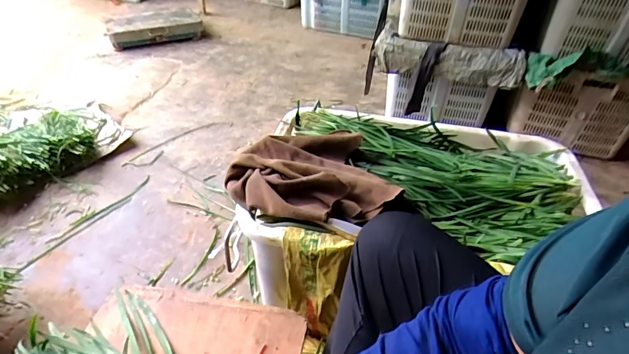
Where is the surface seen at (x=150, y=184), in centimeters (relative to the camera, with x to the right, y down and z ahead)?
(-54.7, 2.5, 133.4)

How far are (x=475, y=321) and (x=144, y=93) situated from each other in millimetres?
1987

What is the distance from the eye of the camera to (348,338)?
58.6 cm

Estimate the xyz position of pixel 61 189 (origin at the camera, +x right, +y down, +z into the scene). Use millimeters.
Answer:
(-822, 40, 1294)

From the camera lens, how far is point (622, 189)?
1.460 m

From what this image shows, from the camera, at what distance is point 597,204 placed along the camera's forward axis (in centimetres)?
80.3

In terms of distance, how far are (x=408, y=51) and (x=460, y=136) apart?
609 mm

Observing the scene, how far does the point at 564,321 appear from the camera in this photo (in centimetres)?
24.8

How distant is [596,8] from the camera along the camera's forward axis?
4.338ft

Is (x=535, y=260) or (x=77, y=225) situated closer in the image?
(x=535, y=260)

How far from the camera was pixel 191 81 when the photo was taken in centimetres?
213.6

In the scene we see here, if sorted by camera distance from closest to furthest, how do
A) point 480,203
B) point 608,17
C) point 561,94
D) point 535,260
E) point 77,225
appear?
point 535,260
point 480,203
point 77,225
point 608,17
point 561,94

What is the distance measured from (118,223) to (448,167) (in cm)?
95.3

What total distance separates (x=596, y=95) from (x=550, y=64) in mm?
215

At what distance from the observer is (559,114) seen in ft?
4.997

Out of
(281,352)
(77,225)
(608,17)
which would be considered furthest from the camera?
(608,17)

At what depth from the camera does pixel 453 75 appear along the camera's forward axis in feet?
4.994

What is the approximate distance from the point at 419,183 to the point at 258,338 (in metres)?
0.429

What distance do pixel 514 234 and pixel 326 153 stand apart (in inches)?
15.60

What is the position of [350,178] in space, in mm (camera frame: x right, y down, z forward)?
(69, 3, 767)

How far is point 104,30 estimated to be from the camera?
223.2cm

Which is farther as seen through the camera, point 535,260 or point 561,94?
point 561,94

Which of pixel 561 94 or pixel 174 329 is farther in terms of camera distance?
pixel 561 94
